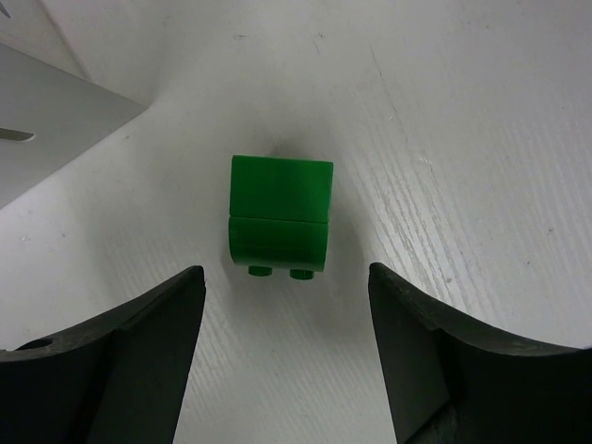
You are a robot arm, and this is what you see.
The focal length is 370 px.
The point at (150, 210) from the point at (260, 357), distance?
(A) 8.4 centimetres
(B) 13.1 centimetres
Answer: (A)
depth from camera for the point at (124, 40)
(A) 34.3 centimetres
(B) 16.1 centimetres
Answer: (B)
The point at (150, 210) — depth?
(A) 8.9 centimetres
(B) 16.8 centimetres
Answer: (B)
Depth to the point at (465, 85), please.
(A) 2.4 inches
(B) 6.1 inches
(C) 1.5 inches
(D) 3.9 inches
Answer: (B)
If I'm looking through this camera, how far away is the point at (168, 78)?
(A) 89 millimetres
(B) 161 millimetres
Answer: (B)
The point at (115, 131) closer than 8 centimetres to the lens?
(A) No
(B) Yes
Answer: (A)
